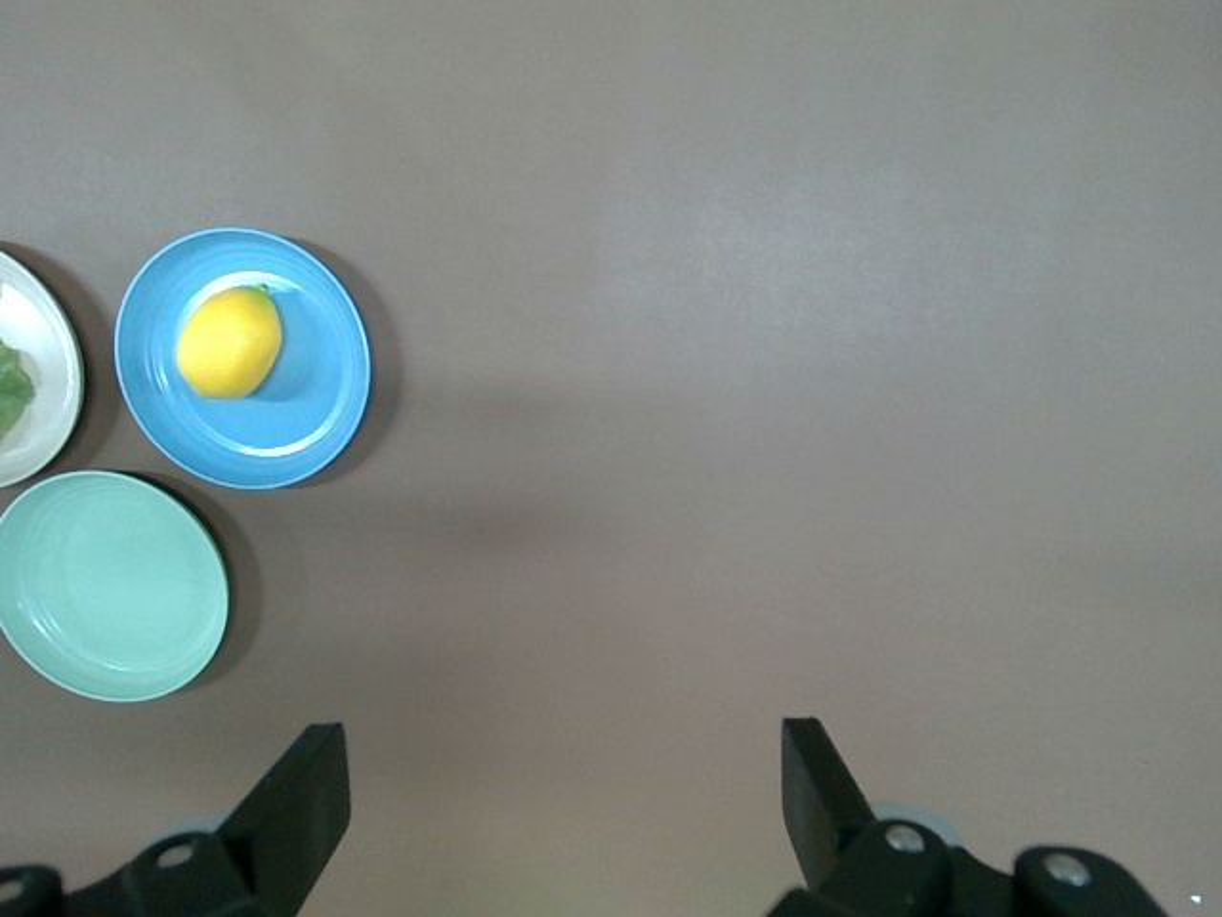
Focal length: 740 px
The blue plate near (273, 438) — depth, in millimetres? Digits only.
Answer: 592
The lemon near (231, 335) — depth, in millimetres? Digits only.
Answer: 522
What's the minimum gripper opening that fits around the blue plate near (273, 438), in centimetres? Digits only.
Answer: 20.1
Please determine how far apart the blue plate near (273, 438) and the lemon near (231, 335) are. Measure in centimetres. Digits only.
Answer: 9.9
